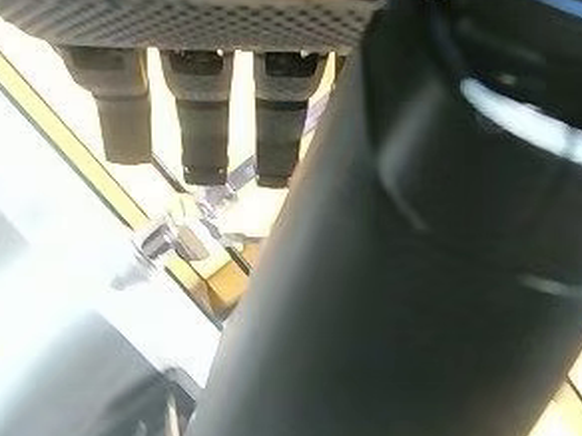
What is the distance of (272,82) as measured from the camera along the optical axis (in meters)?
0.129

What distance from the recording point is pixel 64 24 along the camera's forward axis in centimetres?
7.7

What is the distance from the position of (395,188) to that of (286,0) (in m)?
0.029

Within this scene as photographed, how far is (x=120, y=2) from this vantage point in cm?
6.9

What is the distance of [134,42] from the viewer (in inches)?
3.33

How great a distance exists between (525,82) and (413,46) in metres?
0.011

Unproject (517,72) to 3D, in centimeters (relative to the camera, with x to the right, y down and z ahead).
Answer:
(1.9, -1.2, 5.1)

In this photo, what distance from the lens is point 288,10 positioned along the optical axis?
0.070m

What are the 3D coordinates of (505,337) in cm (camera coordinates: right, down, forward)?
(1.8, 1.0, 5.1)

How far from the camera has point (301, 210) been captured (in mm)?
58

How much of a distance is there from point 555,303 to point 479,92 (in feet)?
0.061

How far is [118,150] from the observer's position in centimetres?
15.8

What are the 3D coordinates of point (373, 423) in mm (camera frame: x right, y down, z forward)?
(8, 20, 58)

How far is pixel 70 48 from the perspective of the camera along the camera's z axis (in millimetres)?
110

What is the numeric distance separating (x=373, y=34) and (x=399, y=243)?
0.061ft

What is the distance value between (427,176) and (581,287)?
0.016m

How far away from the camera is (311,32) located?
0.077 meters
